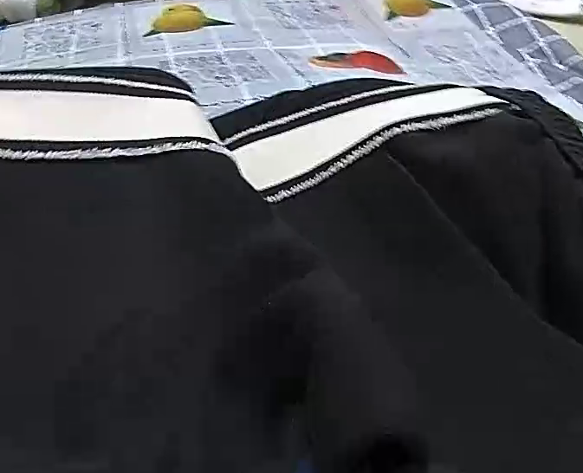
**Not the pixel distance, the real one: how far is the spot at pixel (277,13) from the fruit-printed sheet seen at (274,28)? Measure in cm. Return JSON.**
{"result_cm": 4.2}

**between the fruit-printed sheet seen at (274,28) and the spot at pixel (532,225) which is further from camera
Return JSON.**
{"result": "fruit-printed sheet seen at (274,28)"}

**Depth to the spot at pixel (389,282), please. Measure in cm. Return JSON.**
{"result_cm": 21.0}

**i need the depth for the spot at pixel (482,293)
Measure in cm. Return JSON.**
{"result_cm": 20.2}

**what is distance of the spot at pixel (580,231) to the camera
Measure in cm. Return JSON.**
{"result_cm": 20.1}

**depth check: the spot at pixel (566,404) beyond the spot at pixel (277,13)? Return JSON.**
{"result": false}

